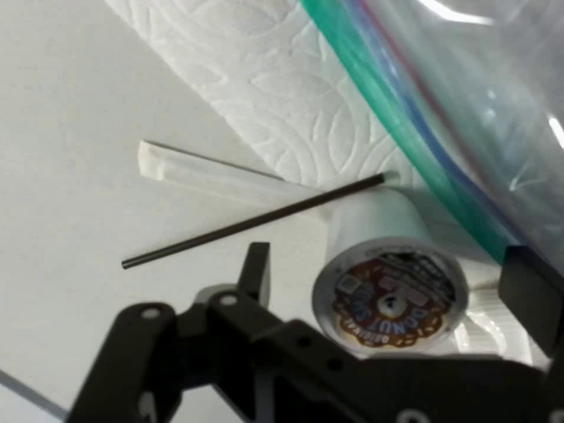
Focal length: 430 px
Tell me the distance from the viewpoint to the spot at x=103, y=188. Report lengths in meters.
Close to 0.175 meters.
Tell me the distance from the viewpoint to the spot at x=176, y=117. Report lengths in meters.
Close to 0.157 meters.
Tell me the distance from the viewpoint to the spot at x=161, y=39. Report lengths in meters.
Close to 0.141 meters.
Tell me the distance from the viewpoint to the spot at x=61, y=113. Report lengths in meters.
Close to 0.159 meters.
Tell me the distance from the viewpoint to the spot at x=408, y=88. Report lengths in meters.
Close to 0.138 meters.
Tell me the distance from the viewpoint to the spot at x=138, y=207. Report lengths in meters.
Close to 0.178 meters.
